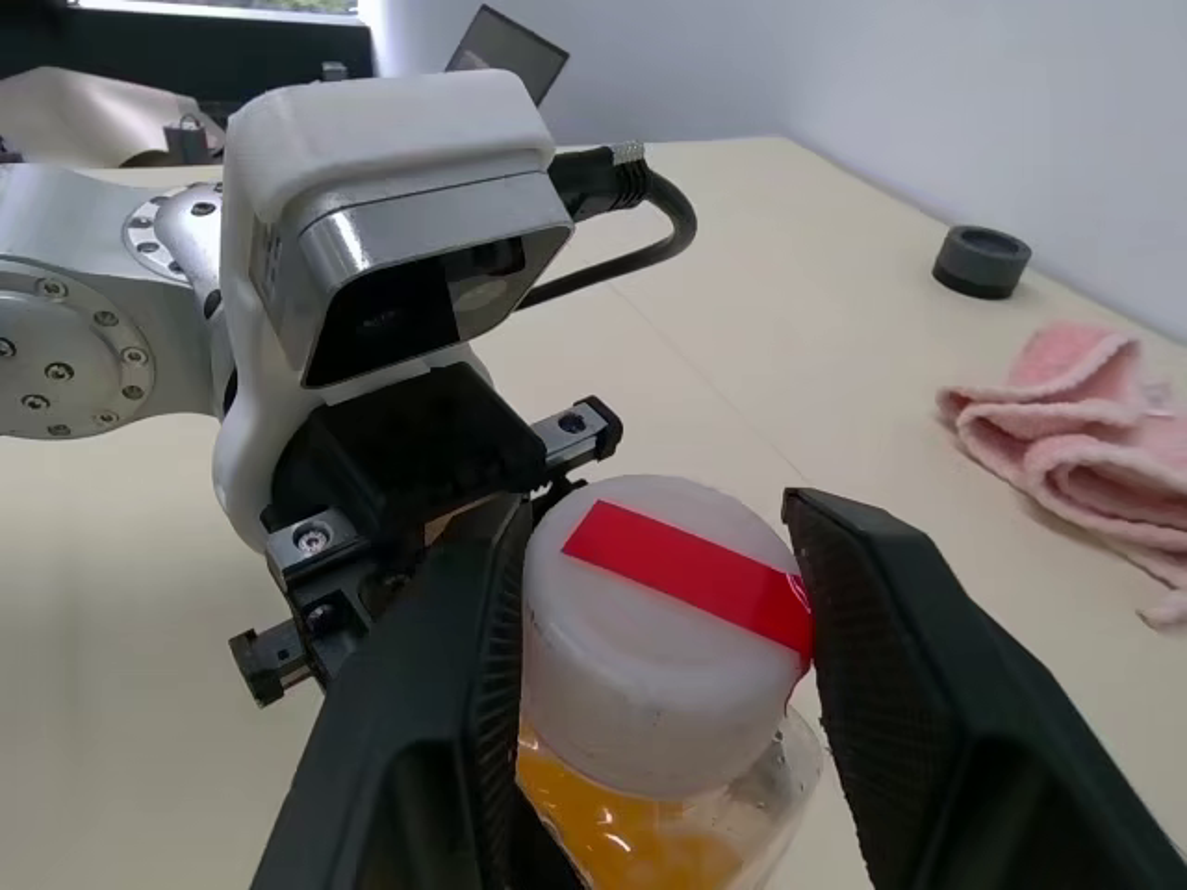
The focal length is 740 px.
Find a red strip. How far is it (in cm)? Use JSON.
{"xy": [616, 538], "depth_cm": 9.5}
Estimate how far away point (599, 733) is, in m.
0.086
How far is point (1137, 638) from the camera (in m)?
0.318
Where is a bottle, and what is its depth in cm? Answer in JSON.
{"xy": [670, 768], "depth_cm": 8.6}
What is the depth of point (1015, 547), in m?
0.354
